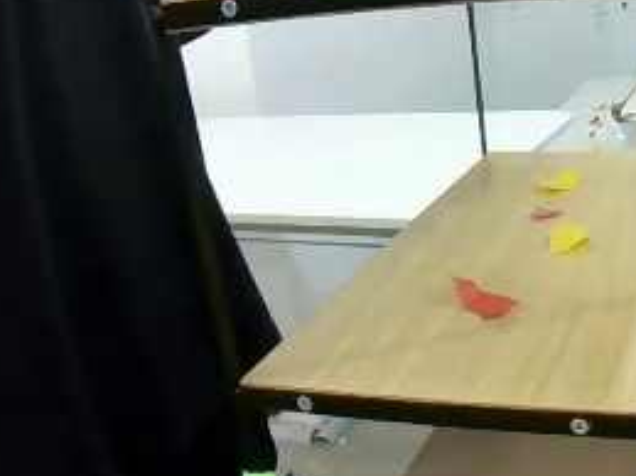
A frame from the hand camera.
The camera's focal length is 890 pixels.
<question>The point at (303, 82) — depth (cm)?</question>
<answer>219.5</answer>
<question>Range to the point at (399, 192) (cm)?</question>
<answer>123.4</answer>
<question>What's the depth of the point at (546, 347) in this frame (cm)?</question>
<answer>39.9</answer>
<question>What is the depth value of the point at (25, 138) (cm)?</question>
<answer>59.9</answer>
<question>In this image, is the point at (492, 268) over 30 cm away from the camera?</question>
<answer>yes</answer>
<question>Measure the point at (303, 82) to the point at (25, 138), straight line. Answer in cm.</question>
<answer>163.6</answer>
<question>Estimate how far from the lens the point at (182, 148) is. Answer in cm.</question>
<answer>71.1</answer>
